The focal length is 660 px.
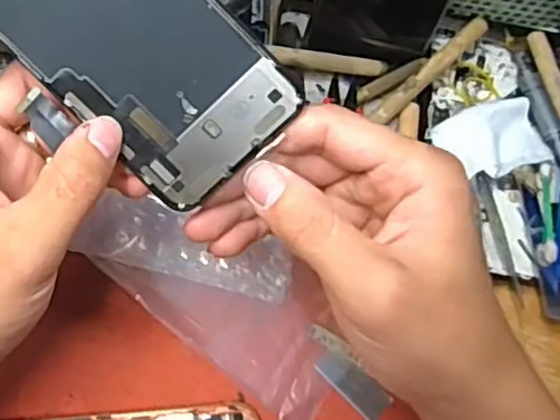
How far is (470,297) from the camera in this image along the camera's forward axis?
26.0cm

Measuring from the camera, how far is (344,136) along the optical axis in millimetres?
261

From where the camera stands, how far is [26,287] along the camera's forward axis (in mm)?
220

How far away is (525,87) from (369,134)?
0.239 meters

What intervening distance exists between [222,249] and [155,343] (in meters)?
0.094

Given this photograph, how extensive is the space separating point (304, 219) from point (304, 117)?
4.2 centimetres

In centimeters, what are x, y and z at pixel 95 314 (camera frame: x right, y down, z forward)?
(-9.9, 5.6, 34.6)

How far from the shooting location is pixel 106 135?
0.795 feet

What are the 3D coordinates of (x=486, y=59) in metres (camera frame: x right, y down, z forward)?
(0.133, -0.103, 0.476)

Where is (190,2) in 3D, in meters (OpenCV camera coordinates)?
(-0.033, -0.077, 0.238)

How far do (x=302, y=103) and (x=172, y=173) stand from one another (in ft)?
0.187

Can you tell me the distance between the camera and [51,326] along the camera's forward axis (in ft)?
1.107

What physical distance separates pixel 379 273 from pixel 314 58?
20.8cm

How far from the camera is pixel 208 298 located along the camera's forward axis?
35.5 cm

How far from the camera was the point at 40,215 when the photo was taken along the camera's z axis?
0.720ft

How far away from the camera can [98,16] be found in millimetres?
236

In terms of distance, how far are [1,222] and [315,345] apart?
192 mm

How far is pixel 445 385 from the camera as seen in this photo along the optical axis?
26.2 centimetres
